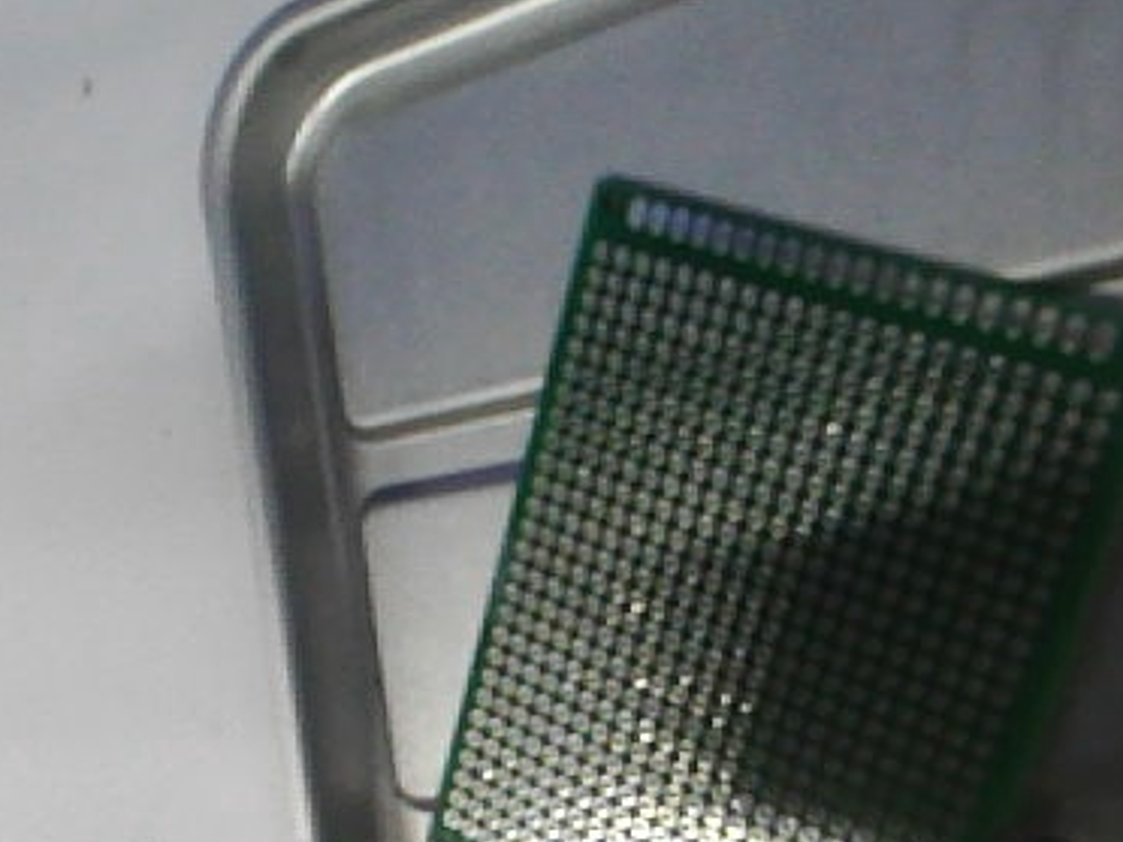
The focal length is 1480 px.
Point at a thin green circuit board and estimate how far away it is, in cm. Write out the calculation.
Pixel: (822, 487)
Edges: (508, 543), (1043, 731)
Size in pixels = √((1043 - 508)² + (731 - 543)²) = 567 px
Physical size ≈ 5.9 cm
Depth = focal length · physical size / size in pixels = 1480 · 5.9 / 567 = 15.4 cm
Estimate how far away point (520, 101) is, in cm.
15.8
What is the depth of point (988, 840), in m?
0.134
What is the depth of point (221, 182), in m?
0.173
